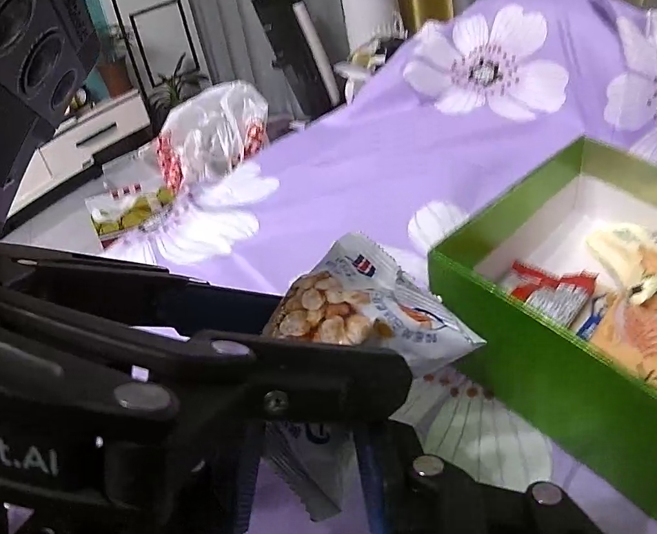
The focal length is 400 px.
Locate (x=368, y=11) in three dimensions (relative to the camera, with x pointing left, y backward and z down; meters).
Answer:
(-0.117, -0.936, -0.711)

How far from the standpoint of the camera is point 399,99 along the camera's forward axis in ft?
1.599

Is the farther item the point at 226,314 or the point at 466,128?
the point at 466,128

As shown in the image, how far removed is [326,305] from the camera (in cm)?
11.4

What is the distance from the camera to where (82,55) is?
0.101 metres

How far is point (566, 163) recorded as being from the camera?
9.63 inches

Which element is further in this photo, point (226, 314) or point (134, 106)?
point (134, 106)

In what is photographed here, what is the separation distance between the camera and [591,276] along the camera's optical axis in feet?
0.657

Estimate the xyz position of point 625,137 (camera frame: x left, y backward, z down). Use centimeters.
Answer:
(-38.5, -38.6, -17.2)

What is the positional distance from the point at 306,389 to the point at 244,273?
22.6 centimetres

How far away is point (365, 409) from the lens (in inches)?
3.44

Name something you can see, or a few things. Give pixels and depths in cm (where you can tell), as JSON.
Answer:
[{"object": "clear plastic bag", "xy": [212, 132]}, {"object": "snack packet", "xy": [130, 210], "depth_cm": 72.2}]

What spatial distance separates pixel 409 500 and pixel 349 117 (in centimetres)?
48.4

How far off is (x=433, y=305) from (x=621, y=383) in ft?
0.266

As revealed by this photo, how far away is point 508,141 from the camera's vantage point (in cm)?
39.0

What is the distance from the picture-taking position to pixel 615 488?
129 mm

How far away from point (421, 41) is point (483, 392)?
21.67 inches

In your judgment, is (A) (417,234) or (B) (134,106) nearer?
(A) (417,234)
